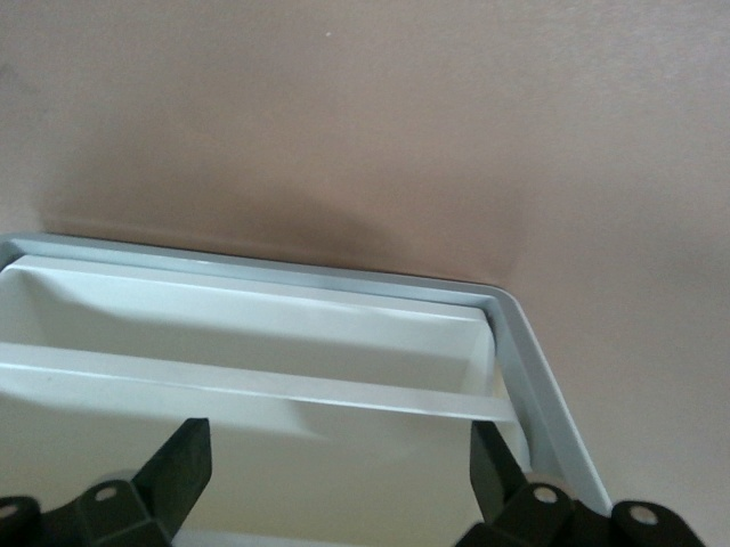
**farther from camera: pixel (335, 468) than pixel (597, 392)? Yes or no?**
no

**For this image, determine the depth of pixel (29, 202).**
The distance from the camera to pixel (29, 202) is 23.6 cm.

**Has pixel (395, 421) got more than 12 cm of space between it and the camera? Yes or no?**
yes

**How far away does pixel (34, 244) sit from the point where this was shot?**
The estimated depth of pixel (34, 244) from the camera is 23.1 cm.

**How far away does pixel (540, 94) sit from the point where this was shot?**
Measured from the camera, pixel (540, 94) is 19.3 cm away.

